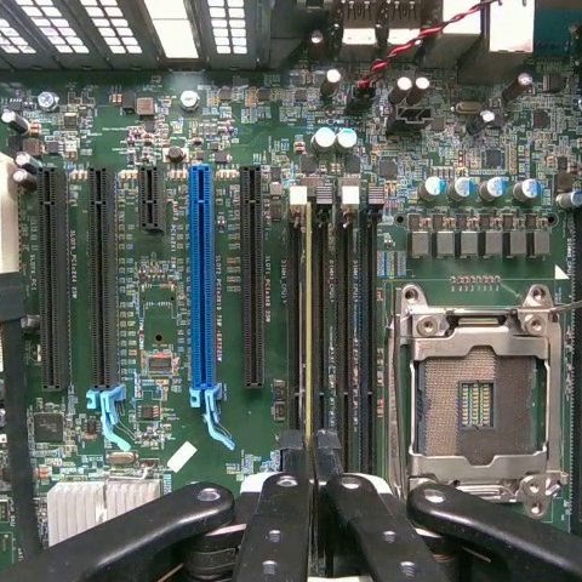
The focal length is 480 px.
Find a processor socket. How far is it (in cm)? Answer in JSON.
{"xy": [474, 400], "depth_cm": 20.4}
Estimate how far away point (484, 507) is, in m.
0.096
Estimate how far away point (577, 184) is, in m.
0.206
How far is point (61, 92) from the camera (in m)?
0.197
